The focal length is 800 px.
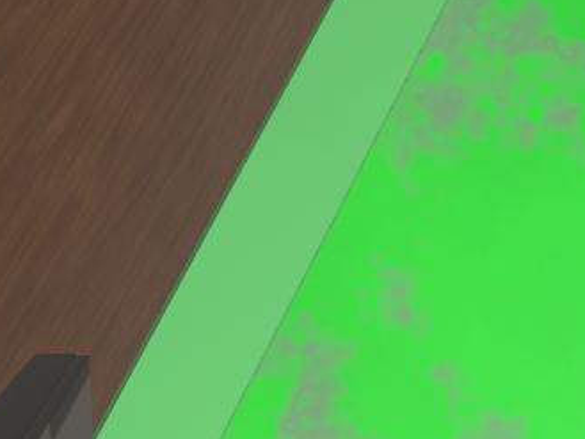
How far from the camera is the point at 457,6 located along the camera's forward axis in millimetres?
248

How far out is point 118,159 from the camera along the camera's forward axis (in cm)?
69.5

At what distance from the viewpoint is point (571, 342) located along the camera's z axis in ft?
0.701

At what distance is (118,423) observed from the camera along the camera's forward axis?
21.5 cm

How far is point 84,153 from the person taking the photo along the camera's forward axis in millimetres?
634

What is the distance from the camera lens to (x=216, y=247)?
0.751ft

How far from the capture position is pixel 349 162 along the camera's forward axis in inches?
9.23

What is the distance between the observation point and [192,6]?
0.705 meters
